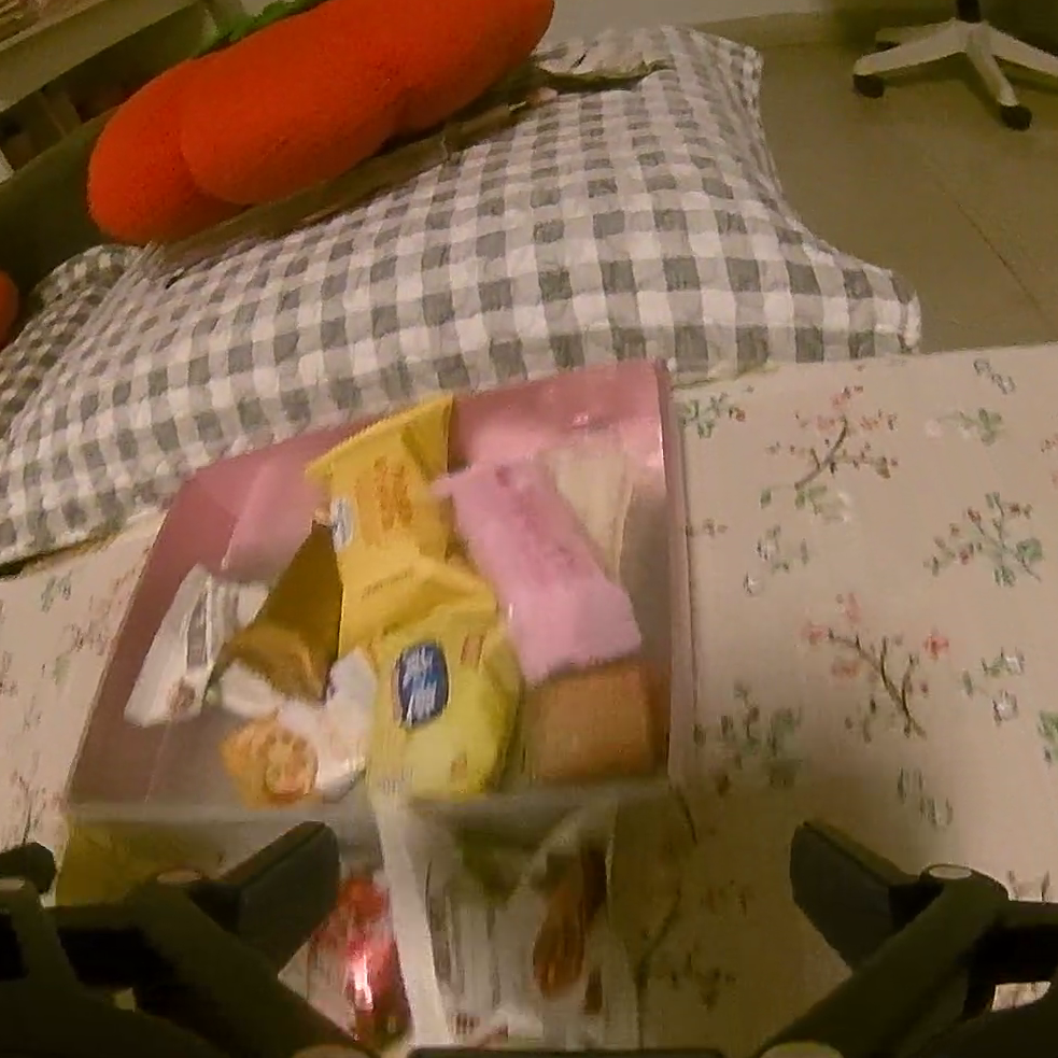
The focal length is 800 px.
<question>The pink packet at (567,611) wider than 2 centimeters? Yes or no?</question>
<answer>Yes</answer>
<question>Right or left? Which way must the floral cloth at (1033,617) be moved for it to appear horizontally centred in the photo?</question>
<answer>Left</answer>
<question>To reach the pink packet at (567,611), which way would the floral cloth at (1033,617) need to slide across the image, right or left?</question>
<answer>Left</answer>
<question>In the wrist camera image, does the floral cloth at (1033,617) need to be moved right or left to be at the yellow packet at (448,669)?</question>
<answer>Left</answer>
